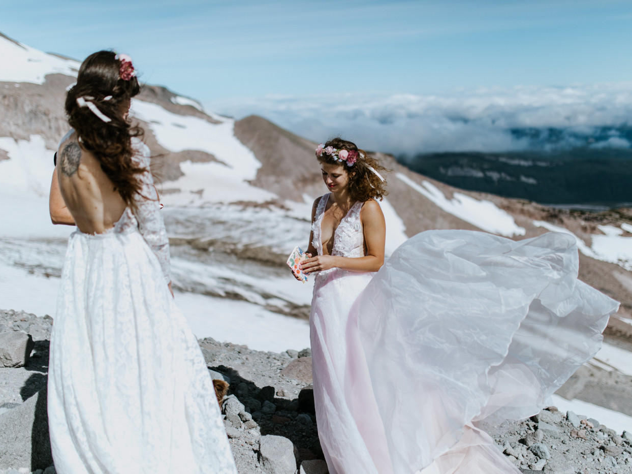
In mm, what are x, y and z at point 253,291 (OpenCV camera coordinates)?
(-1864, 1631, 14262)

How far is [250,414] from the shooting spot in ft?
13.6

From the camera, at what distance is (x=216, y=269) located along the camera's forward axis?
15.5 metres

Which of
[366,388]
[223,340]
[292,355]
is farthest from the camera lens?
[223,340]

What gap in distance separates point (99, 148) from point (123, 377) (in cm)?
123

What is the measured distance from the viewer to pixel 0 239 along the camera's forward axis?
13451mm

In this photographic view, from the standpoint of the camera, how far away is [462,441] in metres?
3.49

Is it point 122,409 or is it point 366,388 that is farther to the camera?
point 366,388

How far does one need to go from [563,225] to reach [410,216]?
1464 cm

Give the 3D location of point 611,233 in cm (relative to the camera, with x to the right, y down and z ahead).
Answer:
(2387, -25, 3760)

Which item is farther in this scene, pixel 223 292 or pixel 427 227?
pixel 427 227

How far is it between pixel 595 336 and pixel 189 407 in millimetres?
3008

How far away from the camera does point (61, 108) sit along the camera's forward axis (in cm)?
2764

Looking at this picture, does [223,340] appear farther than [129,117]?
Yes

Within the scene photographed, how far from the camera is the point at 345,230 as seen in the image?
3595mm

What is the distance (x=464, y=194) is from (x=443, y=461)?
124 ft

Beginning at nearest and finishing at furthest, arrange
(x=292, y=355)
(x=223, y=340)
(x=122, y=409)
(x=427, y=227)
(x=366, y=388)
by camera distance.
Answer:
1. (x=122, y=409)
2. (x=366, y=388)
3. (x=292, y=355)
4. (x=223, y=340)
5. (x=427, y=227)

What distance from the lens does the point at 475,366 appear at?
124 inches

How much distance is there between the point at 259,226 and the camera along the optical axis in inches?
849

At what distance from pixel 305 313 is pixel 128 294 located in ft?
36.5

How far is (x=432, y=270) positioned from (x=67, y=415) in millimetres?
2516

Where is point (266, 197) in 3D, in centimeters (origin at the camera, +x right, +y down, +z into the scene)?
(-305, -241, 2929)

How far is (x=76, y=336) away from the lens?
267 centimetres
